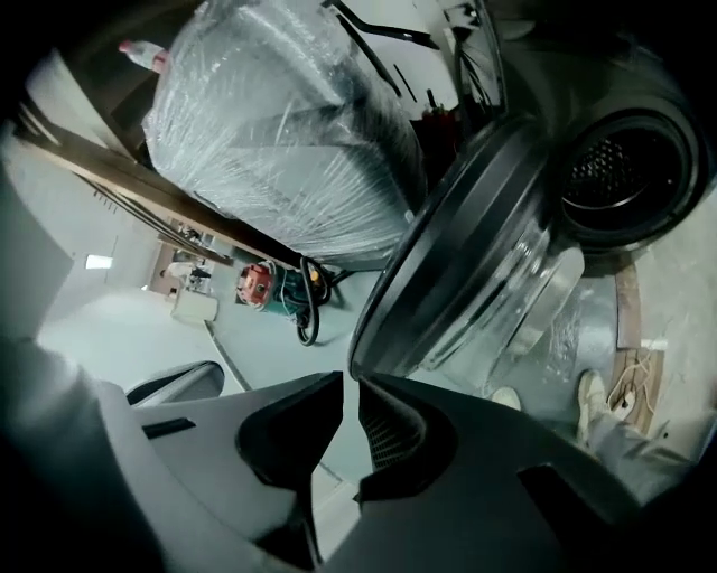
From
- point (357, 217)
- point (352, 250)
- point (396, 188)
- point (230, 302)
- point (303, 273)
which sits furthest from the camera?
point (230, 302)

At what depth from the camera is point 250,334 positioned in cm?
149.0

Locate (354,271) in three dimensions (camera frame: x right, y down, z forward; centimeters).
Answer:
(-1.4, -9.4, 101.1)

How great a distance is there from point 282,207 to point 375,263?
472mm

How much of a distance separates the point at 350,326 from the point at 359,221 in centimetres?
59.1

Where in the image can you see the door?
[482,256]

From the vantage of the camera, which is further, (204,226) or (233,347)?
(233,347)

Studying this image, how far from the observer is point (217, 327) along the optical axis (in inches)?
83.53

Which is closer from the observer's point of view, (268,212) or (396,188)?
(396,188)

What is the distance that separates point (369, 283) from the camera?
0.931 metres

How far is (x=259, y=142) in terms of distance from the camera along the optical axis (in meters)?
0.273

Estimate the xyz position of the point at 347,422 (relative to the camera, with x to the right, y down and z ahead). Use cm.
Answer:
(-4.6, 69.8, 73.4)

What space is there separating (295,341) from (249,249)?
0.706 metres

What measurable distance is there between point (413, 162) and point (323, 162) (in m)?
0.306

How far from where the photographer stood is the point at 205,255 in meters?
1.994

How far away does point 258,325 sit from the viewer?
144.0 cm

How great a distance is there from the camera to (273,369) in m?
1.165

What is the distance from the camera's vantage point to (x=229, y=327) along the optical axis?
1849 millimetres
